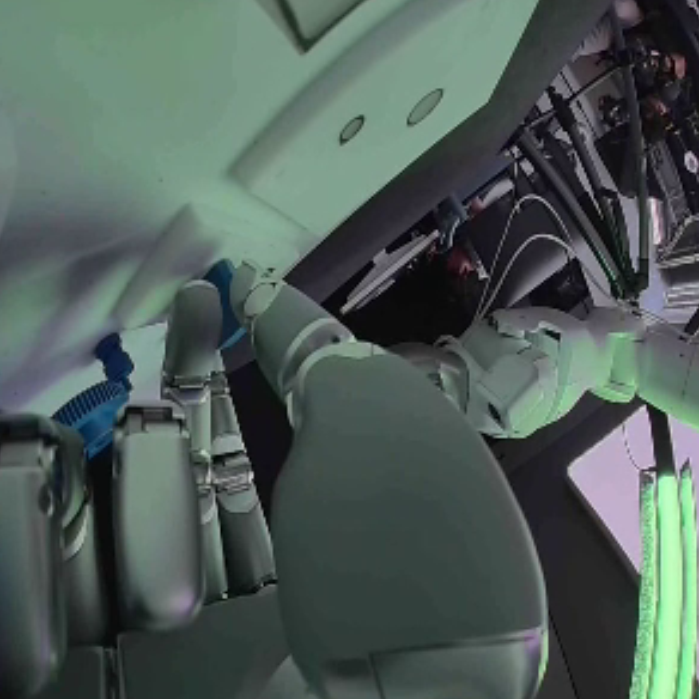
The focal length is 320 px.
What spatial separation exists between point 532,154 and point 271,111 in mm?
596

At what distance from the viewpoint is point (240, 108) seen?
81mm

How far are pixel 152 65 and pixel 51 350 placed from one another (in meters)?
0.09

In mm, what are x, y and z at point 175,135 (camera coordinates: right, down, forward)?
(-43, -47, 71)

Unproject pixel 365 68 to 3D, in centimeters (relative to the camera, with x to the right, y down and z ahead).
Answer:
(0.8, -7.3, 9.3)

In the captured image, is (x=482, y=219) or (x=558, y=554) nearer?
(x=482, y=219)

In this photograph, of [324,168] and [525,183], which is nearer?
[324,168]

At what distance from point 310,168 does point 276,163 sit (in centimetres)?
2.2

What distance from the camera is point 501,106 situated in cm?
28.9

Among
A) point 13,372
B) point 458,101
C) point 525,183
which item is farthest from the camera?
point 525,183

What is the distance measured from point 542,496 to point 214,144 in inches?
106.16

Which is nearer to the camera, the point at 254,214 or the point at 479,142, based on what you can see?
the point at 254,214

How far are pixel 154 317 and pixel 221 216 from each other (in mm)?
46

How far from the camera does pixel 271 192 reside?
11.6cm

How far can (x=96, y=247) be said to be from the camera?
7.4cm

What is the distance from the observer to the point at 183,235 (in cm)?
9.9

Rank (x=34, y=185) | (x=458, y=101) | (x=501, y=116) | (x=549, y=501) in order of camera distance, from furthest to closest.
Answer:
(x=549, y=501), (x=501, y=116), (x=458, y=101), (x=34, y=185)

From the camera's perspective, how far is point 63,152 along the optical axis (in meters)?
0.05

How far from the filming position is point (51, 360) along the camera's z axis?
0.288 feet

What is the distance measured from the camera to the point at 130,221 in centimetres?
8.0

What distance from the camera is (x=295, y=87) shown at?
9.0 centimetres

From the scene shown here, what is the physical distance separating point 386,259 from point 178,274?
4.650 feet

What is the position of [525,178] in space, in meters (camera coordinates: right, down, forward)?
(0.738, -0.571, 1.210)
